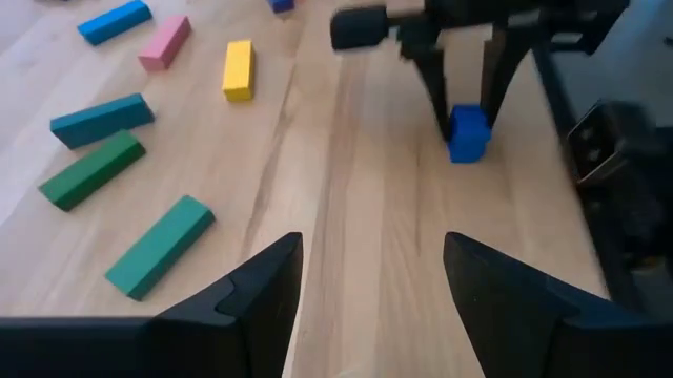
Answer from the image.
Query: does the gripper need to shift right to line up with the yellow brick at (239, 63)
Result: no
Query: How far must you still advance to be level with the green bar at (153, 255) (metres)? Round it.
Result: 0.09 metres
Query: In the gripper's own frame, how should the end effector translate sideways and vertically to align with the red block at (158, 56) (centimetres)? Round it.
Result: 19 centimetres to the left, then 7 centimetres up
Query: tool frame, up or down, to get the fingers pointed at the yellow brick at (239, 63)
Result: up
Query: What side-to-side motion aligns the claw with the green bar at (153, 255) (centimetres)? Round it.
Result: 13 centimetres to the left
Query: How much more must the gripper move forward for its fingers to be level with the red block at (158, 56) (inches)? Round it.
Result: 10 inches
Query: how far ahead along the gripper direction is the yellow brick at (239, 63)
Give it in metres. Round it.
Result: 0.25 metres
